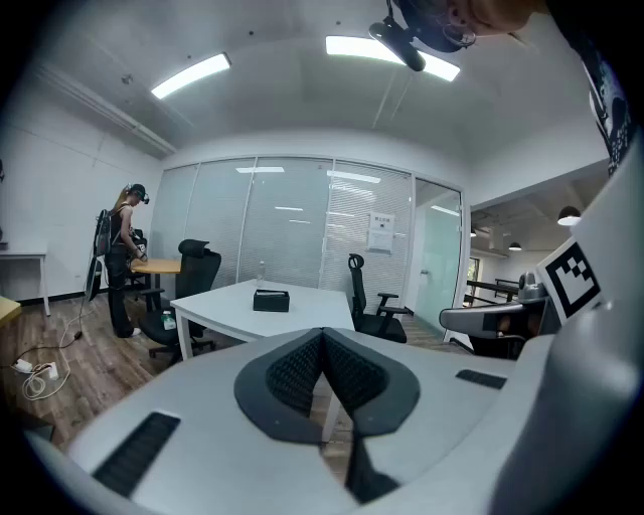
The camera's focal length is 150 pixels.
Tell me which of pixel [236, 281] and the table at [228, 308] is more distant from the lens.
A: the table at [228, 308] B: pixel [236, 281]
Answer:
B
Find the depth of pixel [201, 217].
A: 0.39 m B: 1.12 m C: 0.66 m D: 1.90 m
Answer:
D
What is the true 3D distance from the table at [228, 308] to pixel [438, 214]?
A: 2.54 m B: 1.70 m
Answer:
A
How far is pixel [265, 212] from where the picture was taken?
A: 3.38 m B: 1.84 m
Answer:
B
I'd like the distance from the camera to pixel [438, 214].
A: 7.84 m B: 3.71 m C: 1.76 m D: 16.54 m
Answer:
C
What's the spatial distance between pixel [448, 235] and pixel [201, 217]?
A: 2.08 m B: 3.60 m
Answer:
B
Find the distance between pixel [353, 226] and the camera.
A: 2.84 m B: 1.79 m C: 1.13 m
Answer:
B
